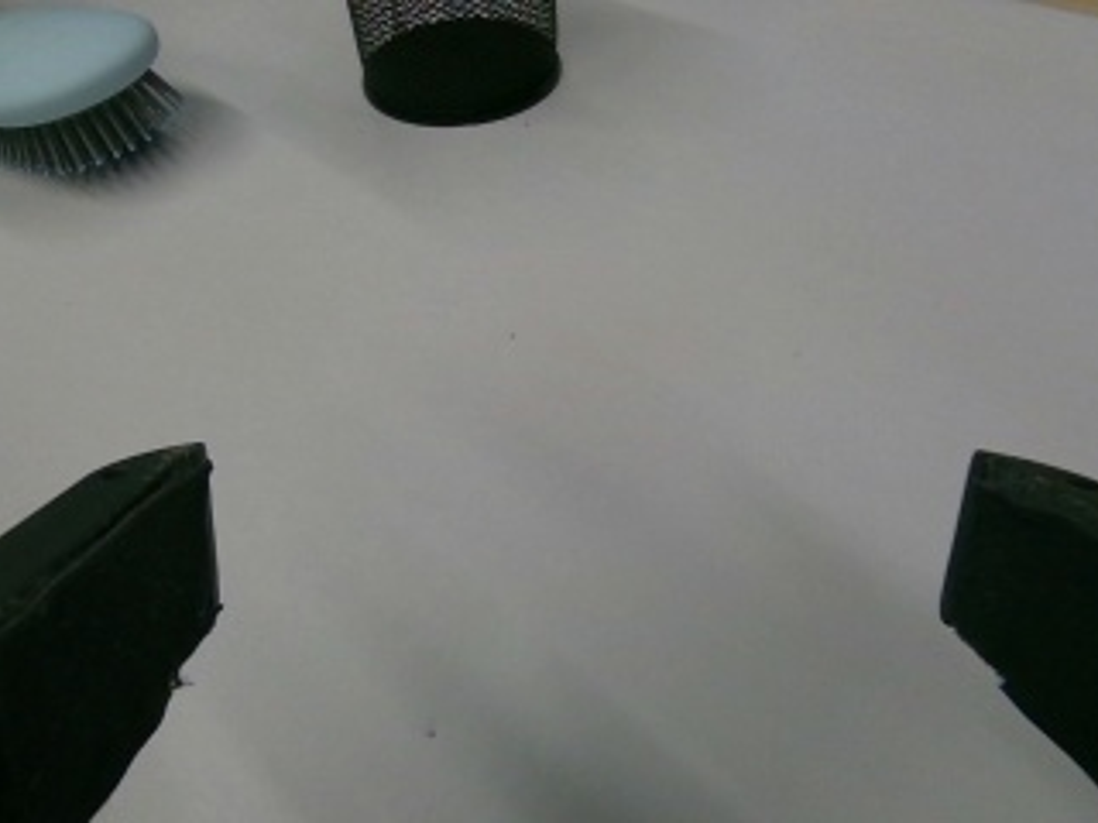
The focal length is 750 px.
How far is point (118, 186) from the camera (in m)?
0.28
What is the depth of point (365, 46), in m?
0.28
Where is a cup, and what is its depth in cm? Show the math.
Pixel: (454, 53)
Endpoints: (361, 63), (561, 63)
Apparent size = 561 − 361 = 200 px
Actual size ≈ 7.9 cm
Distance from the camera = focal length × actual size ÷ apparent size = 750 × 7.9 ÷ 200 = 29.6 cm
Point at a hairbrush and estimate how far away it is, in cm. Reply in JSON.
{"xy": [32, 70], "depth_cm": 26.8}
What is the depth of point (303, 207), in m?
0.26
